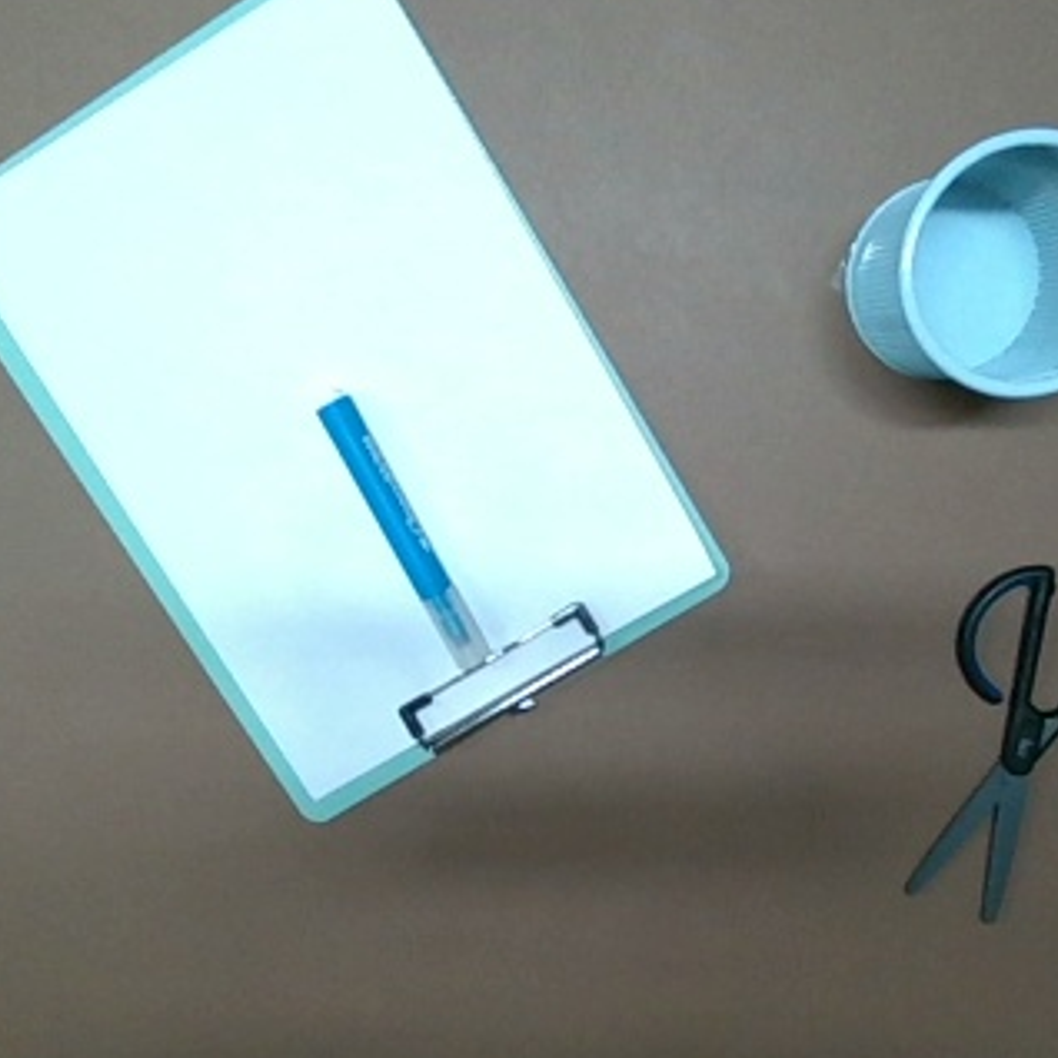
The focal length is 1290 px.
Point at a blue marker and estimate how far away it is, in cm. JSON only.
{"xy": [344, 424], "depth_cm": 53.9}
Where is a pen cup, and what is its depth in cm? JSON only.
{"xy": [999, 277], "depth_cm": 52.7}
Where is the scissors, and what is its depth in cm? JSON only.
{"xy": [1029, 726], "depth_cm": 57.0}
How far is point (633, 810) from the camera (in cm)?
58.4
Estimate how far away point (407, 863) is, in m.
0.59
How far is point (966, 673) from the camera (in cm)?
56.6
